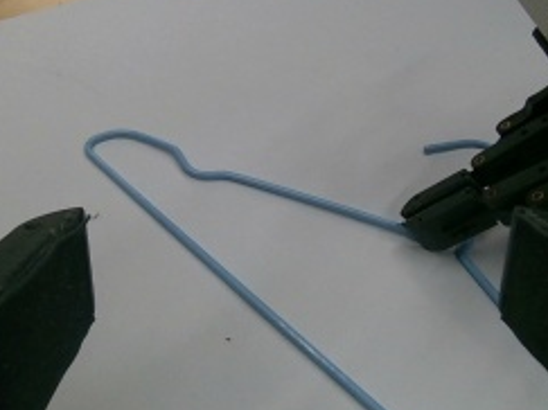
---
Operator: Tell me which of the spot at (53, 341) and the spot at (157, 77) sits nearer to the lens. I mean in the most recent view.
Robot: Should be the spot at (53, 341).
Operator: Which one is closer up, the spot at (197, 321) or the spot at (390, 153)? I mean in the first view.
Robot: The spot at (197, 321) is in front.
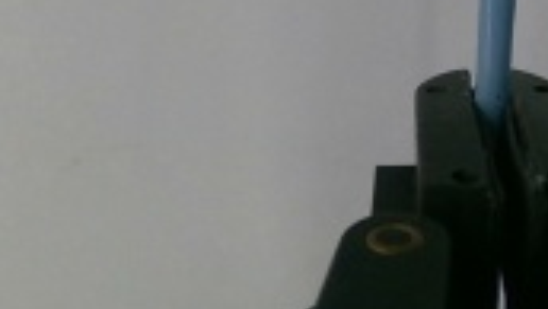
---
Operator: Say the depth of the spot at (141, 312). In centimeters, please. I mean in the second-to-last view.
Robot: Depth: 22.3cm.
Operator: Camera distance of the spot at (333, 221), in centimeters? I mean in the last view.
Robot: 22.2cm, roughly.
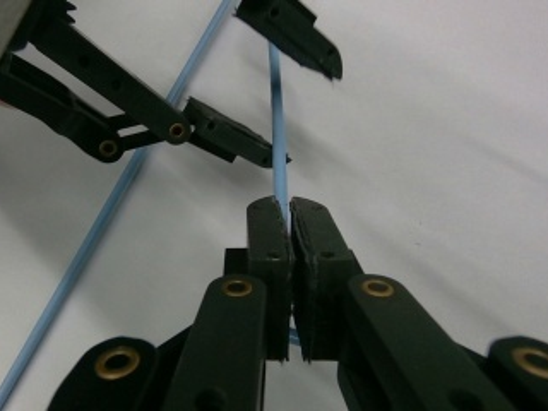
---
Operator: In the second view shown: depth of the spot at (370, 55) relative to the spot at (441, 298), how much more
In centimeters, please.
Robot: I'd say 14.4cm.
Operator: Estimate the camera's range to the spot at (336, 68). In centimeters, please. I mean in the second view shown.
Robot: Approximately 21.7cm.
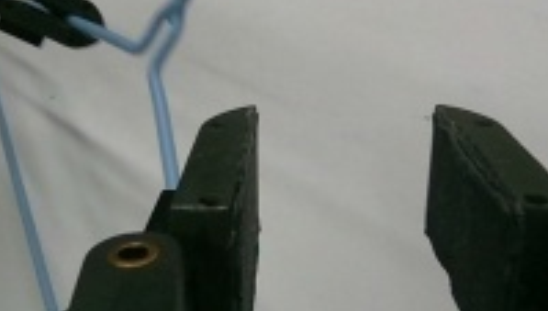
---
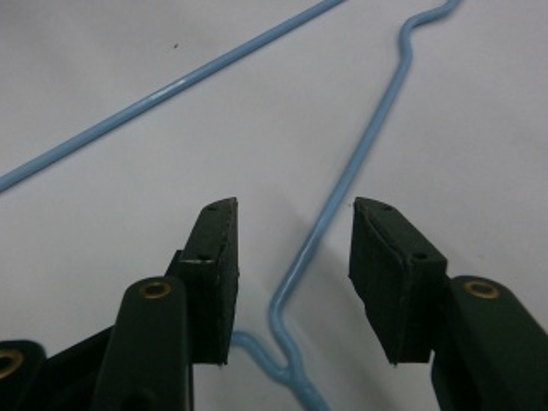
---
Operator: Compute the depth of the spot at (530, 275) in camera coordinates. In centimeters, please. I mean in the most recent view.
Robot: Somewhere near 12.4cm.
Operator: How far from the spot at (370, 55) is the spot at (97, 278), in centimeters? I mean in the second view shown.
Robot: Approximately 16.2cm.
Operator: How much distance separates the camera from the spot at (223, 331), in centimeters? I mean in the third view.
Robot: Roughly 5.6cm.
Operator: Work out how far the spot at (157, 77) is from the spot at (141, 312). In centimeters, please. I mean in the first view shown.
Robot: About 19.0cm, straight-line.
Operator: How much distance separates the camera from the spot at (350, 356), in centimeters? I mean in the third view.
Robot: Depth: 7.2cm.
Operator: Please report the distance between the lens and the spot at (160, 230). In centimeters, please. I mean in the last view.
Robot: Close to 13.0cm.
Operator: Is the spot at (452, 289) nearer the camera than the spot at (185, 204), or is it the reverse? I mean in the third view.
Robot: It looks like the spot at (452, 289) is nearer.
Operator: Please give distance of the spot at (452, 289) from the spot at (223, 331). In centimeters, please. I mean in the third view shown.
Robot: It's about 11.4cm.
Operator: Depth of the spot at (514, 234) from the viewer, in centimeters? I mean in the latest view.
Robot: The depth is 13.0cm.
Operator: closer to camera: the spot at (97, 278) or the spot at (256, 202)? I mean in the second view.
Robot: The spot at (256, 202) is in front.
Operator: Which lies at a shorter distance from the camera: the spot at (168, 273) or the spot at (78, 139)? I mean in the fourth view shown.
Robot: The spot at (168, 273), I think.
